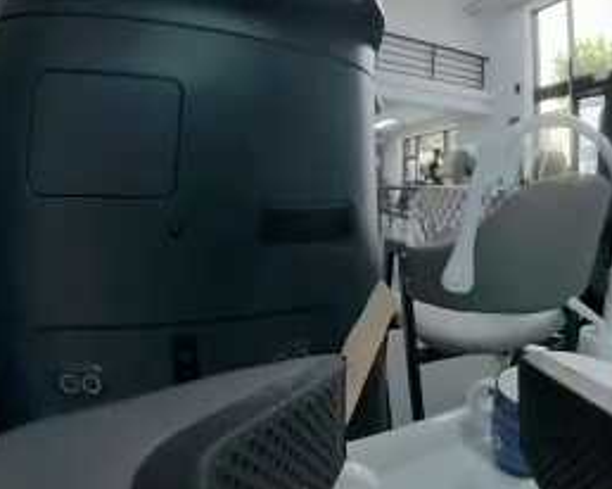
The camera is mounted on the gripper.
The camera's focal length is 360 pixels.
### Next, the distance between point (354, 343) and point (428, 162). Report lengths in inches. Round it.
257 in or so.

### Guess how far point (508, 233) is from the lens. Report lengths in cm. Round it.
I'd say 56 cm.

